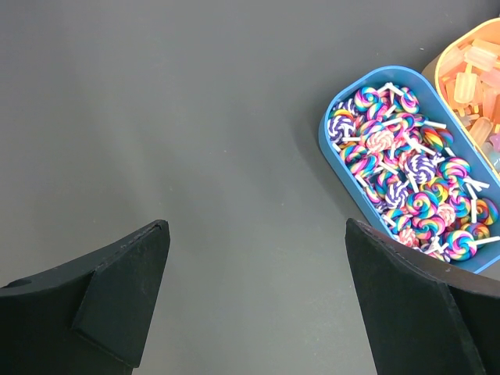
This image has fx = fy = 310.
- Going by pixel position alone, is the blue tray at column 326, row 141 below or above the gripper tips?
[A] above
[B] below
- A
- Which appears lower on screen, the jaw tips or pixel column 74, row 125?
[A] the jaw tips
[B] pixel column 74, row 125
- A
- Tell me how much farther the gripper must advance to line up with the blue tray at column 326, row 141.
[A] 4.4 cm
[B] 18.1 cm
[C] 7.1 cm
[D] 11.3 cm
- D
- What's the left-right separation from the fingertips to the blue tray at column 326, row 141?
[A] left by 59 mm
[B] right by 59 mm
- B
